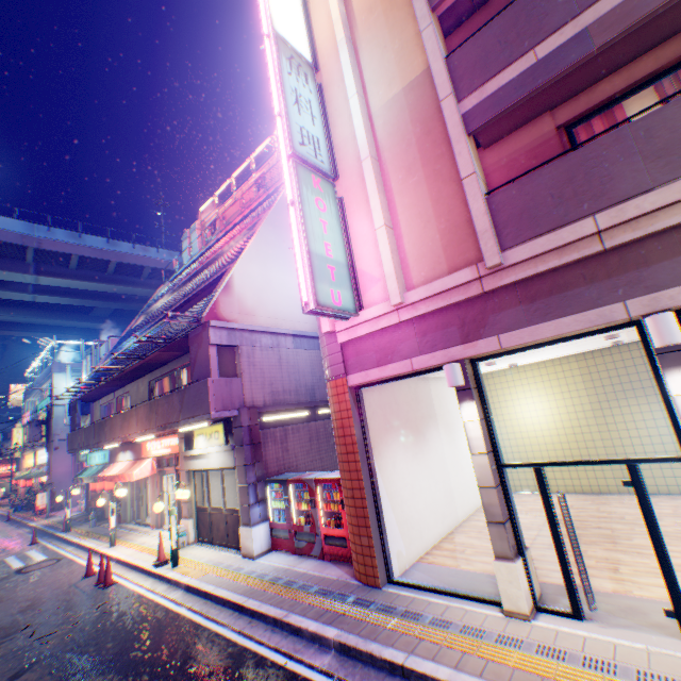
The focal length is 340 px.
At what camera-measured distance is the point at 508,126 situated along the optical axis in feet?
22.5

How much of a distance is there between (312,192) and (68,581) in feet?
47.8

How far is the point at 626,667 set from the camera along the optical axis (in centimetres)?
421

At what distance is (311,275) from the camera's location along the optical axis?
6.65 meters

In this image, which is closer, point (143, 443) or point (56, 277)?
point (143, 443)

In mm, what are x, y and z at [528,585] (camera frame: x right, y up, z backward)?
(3120, -4074, -5656)

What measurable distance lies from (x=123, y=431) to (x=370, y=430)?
41.2 ft

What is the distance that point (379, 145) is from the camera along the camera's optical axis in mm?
7891

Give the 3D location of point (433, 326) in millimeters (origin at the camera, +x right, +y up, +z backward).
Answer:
(1846, 285, -6750)

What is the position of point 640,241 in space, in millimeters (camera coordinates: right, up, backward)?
(4213, 1399, -4789)

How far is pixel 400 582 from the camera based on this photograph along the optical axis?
7.09m

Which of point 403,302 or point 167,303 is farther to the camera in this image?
point 167,303

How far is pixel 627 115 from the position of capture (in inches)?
280

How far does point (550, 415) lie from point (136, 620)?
13145 mm

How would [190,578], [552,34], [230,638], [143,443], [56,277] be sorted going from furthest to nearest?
[56,277] → [143,443] → [190,578] → [230,638] → [552,34]

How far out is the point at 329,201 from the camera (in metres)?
7.88

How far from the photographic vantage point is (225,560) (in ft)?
33.6

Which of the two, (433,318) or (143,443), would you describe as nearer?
(433,318)

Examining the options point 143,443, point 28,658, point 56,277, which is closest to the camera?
point 28,658

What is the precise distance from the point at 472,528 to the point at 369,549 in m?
3.89

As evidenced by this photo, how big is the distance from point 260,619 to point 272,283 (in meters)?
10.5

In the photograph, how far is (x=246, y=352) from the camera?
1182cm

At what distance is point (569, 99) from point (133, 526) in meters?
23.0
